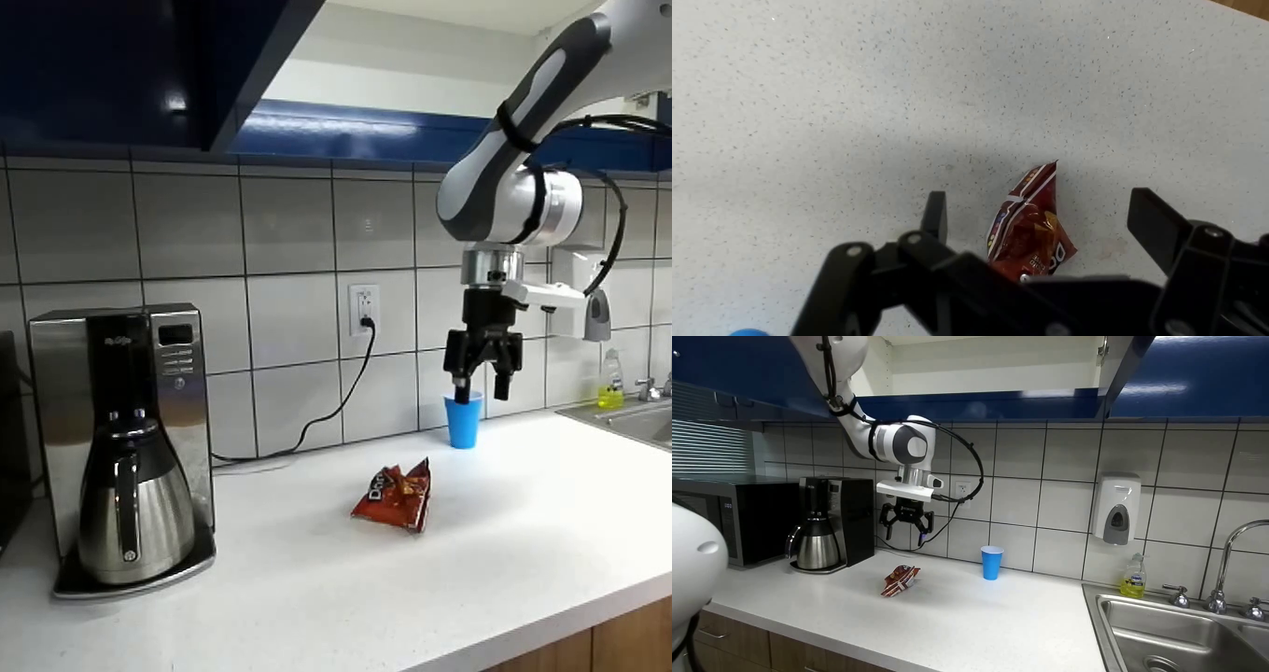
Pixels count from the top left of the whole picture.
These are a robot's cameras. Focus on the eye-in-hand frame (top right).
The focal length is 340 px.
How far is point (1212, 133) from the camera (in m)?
0.401
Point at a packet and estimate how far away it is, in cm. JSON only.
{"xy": [1029, 233], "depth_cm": 32.7}
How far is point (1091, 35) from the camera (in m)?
0.345
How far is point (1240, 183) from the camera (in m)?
0.432
